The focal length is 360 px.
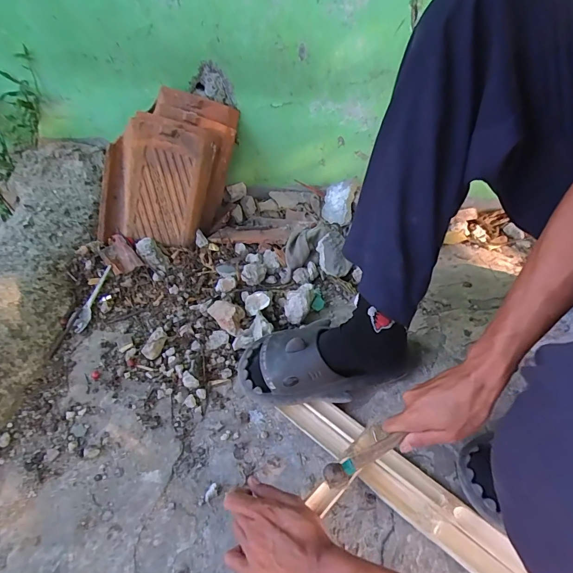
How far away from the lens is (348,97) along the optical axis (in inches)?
29.61

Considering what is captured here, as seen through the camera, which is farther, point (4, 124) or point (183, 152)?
point (4, 124)

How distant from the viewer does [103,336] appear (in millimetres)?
692

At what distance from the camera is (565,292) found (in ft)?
1.18

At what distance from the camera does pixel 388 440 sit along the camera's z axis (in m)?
0.45

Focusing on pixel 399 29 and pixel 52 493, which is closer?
pixel 52 493

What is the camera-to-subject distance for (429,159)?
0.43 metres

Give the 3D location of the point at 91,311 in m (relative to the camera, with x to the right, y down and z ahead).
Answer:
(-0.395, 0.051, 0.725)

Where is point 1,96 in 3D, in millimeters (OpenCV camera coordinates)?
(-712, -474, 895)

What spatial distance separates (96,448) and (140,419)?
0.07 metres

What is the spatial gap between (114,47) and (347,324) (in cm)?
75.3

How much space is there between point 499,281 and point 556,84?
0.46 m

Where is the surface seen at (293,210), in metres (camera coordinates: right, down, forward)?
(0.018, -0.189, 0.894)

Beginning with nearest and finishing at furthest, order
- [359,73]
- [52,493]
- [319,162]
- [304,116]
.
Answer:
1. [52,493]
2. [359,73]
3. [304,116]
4. [319,162]

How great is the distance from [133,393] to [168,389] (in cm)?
6.0

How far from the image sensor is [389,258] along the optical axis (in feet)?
1.60

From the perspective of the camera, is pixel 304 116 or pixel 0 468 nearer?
pixel 0 468

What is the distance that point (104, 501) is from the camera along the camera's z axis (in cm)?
50.3

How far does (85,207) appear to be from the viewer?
844 mm

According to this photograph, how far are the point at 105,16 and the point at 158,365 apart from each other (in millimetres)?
747

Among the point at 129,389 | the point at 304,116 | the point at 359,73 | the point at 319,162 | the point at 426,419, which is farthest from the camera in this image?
the point at 319,162

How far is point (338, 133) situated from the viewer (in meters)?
0.81

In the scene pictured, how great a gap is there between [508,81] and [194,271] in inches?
24.21
